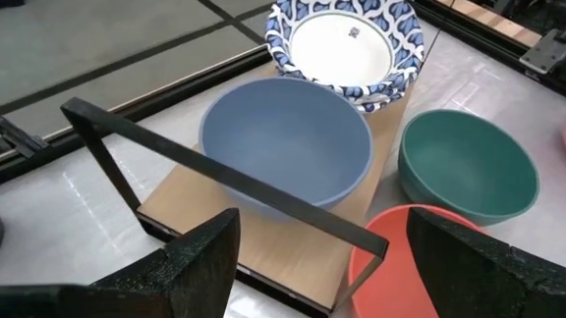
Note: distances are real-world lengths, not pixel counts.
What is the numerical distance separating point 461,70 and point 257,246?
0.528 m

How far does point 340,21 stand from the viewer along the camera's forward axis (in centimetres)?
44.9

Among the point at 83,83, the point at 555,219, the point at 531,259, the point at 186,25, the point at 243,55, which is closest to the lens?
the point at 531,259

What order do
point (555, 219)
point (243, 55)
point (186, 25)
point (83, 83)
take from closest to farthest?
1. point (555, 219)
2. point (243, 55)
3. point (83, 83)
4. point (186, 25)

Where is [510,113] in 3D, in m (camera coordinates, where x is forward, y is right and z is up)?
(0.523, 0.386, 0.078)

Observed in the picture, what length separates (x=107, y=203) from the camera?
0.357 m

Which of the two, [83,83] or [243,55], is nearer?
[243,55]

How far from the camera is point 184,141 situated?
0.417m

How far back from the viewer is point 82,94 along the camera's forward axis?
1.845 metres

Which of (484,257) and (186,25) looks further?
(186,25)

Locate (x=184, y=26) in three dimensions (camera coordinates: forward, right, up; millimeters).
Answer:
(2384, -724, 978)

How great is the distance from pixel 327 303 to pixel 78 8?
2912 mm

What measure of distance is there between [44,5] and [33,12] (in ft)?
0.347

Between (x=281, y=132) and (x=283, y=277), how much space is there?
144 mm

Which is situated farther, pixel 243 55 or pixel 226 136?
pixel 243 55

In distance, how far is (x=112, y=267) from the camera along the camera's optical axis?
31.4 centimetres

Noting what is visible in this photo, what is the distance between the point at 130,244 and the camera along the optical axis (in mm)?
329

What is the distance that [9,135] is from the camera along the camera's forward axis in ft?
1.257

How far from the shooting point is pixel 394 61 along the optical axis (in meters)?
0.419

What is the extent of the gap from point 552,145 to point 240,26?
2.308m

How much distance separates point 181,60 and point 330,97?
2.028 metres

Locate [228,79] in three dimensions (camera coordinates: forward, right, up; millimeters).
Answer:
(499, -84, 124)

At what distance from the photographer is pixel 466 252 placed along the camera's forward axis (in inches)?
2.87
